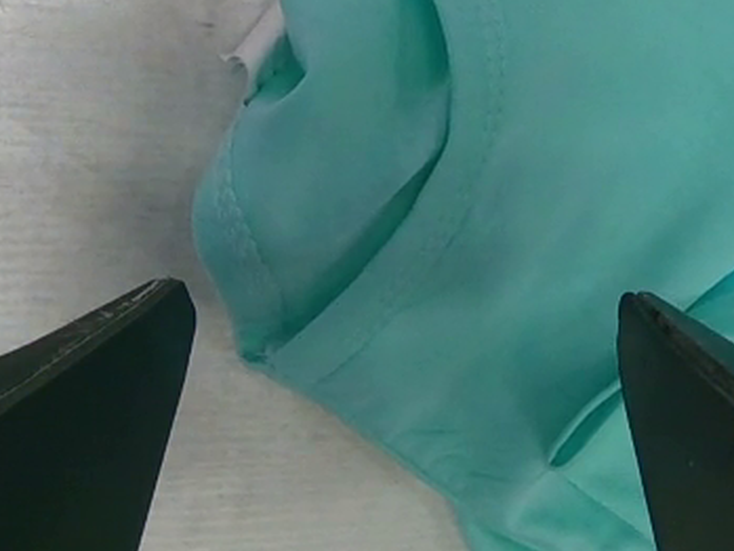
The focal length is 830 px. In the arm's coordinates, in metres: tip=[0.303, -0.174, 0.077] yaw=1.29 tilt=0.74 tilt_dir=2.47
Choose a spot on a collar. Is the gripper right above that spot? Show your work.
Collar: pixel (371, 171)
Spot straight below the gripper: (351, 252)
Gap right in the picture ≈ 0.003 m
Gap up in the picture ≈ 0.019 m
Picture right, in the arm's axes = (cos(yaw), sin(yaw)) = (cos(1.29), sin(1.29)) = (0.277, 0.961)
Picture up, in the arm's axes = (-sin(yaw), cos(yaw)) = (-0.961, 0.277)
Move = gap right × picture right + gap up × picture up = 0.003 × (0.277, 0.961) + 0.019 × (-0.961, 0.277) = (-0.017, 0.008) m
New position = tip + move = (0.303, -0.174) + (-0.017, 0.008) = (0.286, -0.166) m
Distance to move = √((-0.017)² + 0.008²) = 0.019 m
Lined up (within 0.02 m)? 0.019 < 0.02, so yes
